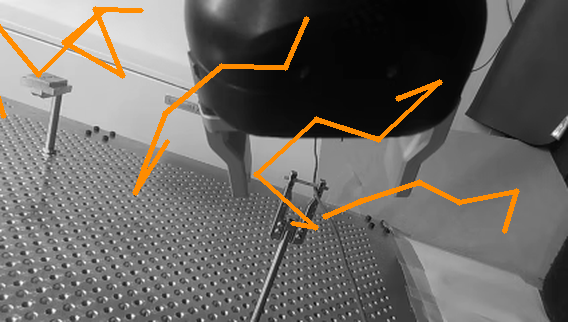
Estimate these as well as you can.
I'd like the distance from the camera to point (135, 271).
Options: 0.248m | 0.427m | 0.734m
0.427m
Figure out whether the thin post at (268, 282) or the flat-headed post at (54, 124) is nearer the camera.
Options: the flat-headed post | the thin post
the thin post
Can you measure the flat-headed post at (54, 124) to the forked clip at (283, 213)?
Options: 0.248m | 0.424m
0.424m
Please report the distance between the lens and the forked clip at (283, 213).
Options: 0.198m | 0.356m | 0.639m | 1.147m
0.356m
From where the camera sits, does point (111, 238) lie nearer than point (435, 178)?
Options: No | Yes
Yes
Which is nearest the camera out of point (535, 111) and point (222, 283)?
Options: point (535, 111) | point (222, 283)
point (222, 283)
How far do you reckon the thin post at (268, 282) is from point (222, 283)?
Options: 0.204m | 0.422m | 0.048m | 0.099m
0.099m
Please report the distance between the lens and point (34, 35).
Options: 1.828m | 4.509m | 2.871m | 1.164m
1.164m
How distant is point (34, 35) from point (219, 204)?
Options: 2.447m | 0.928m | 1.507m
0.928m
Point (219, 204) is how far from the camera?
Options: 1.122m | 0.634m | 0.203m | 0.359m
0.634m
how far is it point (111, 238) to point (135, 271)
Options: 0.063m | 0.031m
0.063m
